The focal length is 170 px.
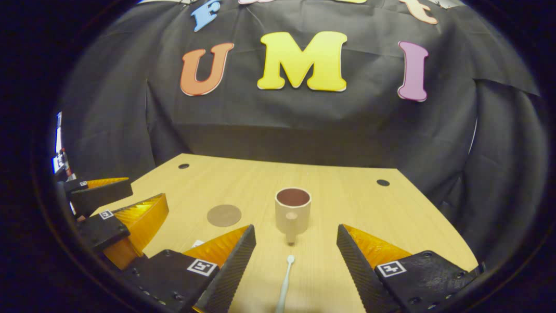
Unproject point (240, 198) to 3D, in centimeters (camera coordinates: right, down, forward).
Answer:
(-11.5, 14.0, 48.9)

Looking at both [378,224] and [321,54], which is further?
[321,54]

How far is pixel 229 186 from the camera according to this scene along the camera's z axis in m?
0.553

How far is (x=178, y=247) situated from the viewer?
0.286 m

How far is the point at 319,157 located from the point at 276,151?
17.8 centimetres

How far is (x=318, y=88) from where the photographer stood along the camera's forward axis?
590 millimetres

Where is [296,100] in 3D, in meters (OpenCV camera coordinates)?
(0.068, -0.247, 0.626)

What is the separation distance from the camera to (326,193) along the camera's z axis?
504mm

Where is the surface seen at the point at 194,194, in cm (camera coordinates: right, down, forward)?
(-27.8, 13.4, 50.1)

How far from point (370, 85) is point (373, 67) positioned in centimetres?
8.8

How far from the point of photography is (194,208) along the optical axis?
1.417ft

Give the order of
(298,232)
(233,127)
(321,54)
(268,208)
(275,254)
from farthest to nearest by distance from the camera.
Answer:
(233,127), (321,54), (268,208), (298,232), (275,254)

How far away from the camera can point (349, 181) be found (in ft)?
1.861

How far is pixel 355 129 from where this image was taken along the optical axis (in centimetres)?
61.0

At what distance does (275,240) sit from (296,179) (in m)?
0.298

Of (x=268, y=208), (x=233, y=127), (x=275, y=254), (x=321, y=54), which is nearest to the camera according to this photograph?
(x=275, y=254)

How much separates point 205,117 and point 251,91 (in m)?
0.259

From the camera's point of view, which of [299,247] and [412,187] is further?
[412,187]

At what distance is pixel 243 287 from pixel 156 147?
34.44 inches

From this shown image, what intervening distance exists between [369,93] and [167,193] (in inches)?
32.62

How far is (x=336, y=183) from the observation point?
559 millimetres

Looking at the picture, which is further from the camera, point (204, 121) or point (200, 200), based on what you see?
point (204, 121)

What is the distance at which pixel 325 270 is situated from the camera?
24.5cm
